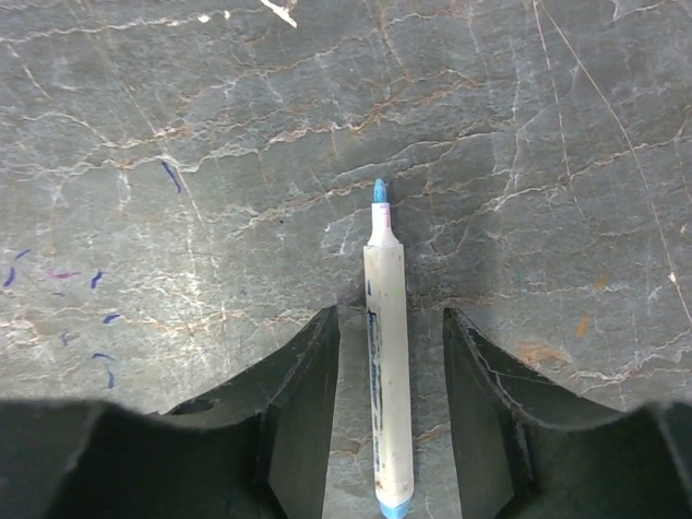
1. Is the white blue-tipped pen barrel inside 34 mm of the manipulator's finger tips? Answer yes or no.
yes
